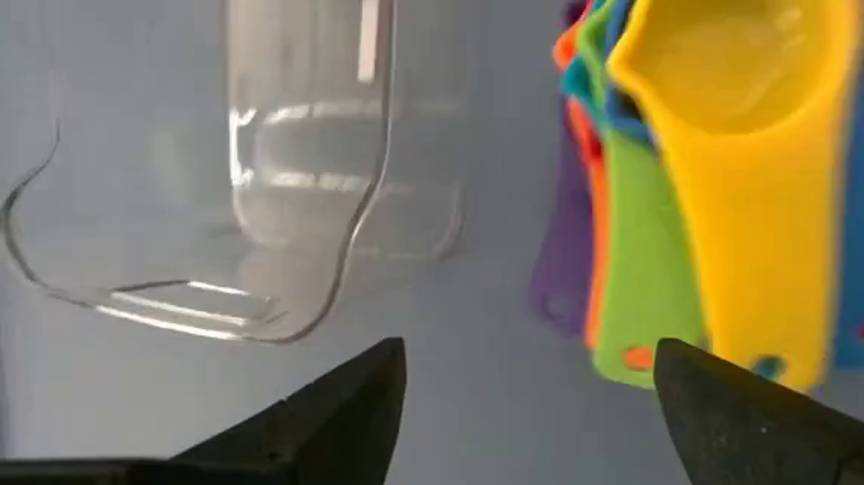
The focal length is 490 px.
**Calculate the tool-frame translation, excluding approach, that aligns the gripper with the yellow cup seen at (740, 133).**
right: 6.1 cm, up: 4.6 cm

